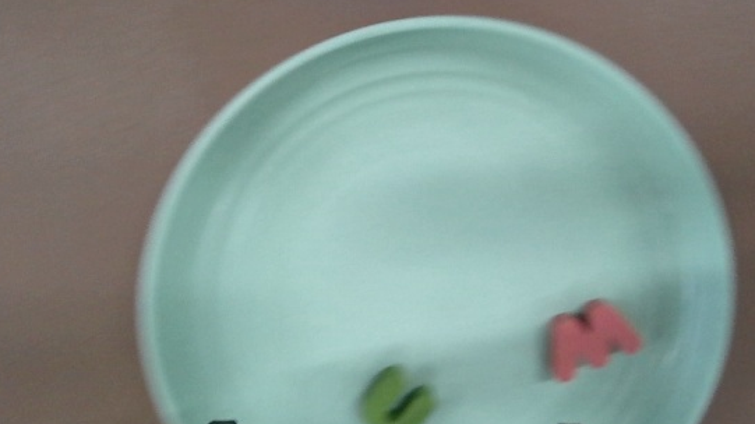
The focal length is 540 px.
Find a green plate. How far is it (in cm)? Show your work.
Position in the image: (429, 186)
Edge pixels: (138, 294), (731, 294)
Apparent size = 731 − 138 = 593 px
Physical size ≈ 19.8 cm
Depth = focal length × physical size ÷ apparent size = 540 × 19.8 ÷ 593 = 18.0 cm
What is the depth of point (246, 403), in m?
0.20
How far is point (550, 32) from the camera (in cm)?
19.0
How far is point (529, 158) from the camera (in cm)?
19.3
